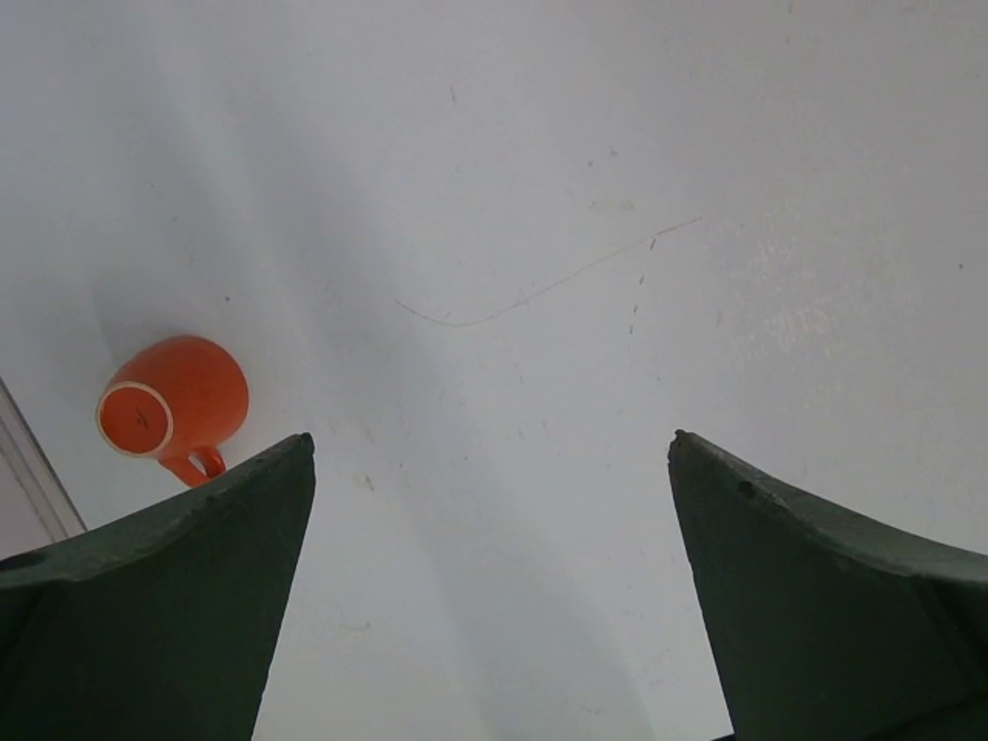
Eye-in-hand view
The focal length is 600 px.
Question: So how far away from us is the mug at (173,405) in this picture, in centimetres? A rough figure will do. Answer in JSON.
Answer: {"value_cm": 28}

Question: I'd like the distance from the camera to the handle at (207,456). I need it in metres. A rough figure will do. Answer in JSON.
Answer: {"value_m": 0.32}

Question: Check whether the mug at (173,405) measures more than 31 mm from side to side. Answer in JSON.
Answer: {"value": true}

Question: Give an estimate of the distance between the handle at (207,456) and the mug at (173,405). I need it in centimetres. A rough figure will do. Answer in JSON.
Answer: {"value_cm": 5}

